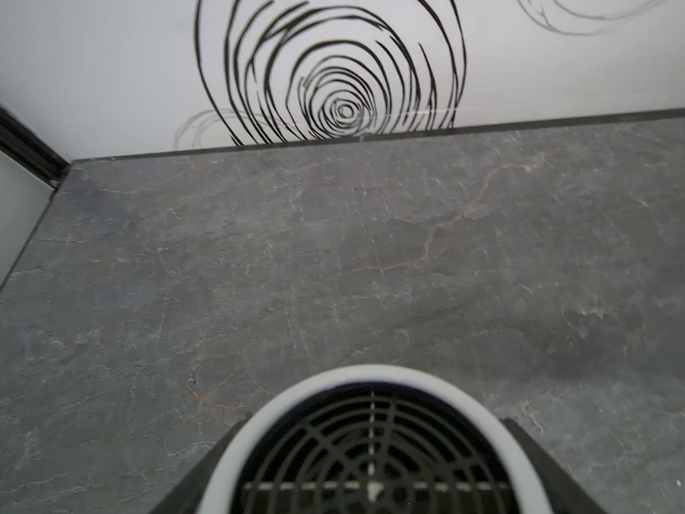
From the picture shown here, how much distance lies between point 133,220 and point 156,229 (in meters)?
0.036

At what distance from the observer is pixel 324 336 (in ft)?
0.939

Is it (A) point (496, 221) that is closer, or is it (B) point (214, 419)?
(B) point (214, 419)

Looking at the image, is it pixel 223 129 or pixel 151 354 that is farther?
pixel 223 129

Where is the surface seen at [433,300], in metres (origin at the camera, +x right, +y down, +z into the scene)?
(0.087, 0.039, 0.284)

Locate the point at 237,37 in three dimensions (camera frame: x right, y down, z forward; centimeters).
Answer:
(-11.1, -22.1, 34.5)

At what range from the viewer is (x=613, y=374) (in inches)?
9.00

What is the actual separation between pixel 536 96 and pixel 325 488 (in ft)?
1.511

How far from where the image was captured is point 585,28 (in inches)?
12.07

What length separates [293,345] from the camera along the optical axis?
288 millimetres

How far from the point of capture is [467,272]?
291 mm

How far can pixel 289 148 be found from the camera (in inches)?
16.14

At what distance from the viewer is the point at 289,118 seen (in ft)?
1.381

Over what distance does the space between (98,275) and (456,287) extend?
0.383 meters

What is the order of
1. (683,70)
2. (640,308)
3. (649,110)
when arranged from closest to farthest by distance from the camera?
(640,308), (683,70), (649,110)

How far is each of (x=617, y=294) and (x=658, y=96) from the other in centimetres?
28.5

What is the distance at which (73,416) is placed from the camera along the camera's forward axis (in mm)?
294

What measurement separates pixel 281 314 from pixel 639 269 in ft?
1.125

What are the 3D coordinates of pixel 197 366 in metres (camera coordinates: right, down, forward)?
(-0.131, 0.094, 0.295)

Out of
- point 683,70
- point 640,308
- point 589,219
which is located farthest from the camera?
point 683,70

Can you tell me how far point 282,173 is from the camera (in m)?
0.391

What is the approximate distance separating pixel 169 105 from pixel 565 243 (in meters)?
0.490

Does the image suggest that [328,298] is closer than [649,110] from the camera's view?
Yes
